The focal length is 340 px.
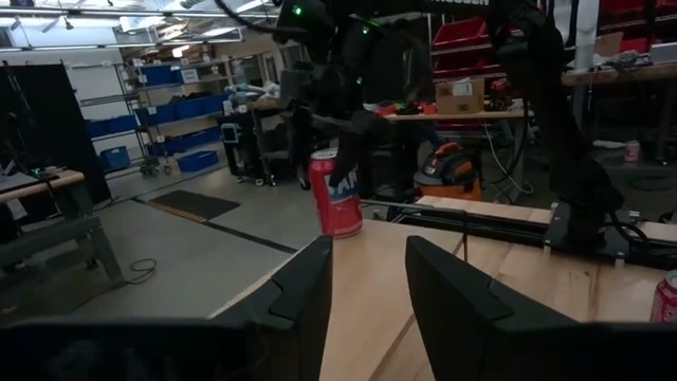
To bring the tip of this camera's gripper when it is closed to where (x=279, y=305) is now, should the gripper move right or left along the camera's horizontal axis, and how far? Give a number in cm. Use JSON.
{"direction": "left", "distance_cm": 2.1}

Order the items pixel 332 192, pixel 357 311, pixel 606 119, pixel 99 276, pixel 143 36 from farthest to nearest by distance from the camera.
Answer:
pixel 143 36, pixel 606 119, pixel 99 276, pixel 332 192, pixel 357 311

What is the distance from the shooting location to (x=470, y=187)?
242.4 centimetres

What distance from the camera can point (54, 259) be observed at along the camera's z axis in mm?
2706

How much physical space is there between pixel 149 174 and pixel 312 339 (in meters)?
6.08

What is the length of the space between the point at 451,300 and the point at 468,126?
3604 mm

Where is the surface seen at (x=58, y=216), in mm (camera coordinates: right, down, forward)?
(-1902, 154, 2282)

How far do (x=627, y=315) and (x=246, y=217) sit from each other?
312.7 cm

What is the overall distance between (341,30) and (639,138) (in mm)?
3371

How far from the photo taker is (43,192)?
2.01m

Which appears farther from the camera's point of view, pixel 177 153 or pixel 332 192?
pixel 177 153

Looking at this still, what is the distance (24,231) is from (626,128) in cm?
465.9

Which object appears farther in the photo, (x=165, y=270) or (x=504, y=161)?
(x=504, y=161)

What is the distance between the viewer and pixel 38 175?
2107 millimetres

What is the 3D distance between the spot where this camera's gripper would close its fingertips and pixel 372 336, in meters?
0.23

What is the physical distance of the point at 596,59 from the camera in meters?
2.10

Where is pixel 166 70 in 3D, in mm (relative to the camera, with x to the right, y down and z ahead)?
(-2700, -1908, 5266)

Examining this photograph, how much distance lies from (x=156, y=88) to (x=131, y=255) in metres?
3.31

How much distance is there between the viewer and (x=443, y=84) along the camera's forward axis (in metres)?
2.80

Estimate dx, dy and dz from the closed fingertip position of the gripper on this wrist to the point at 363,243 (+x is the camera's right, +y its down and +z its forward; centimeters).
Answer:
(2.1, 5.1, 36.7)

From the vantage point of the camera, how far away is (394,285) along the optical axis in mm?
377

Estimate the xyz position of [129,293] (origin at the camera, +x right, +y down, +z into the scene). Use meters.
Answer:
(-1.433, 0.679, 2.302)

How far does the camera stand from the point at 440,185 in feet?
7.77

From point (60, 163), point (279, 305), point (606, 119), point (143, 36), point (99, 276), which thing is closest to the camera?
point (279, 305)

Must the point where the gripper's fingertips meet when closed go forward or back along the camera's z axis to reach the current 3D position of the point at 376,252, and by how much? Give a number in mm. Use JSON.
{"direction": "forward", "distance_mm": 341}

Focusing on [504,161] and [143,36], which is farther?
[143,36]

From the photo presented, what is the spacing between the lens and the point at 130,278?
250.2cm
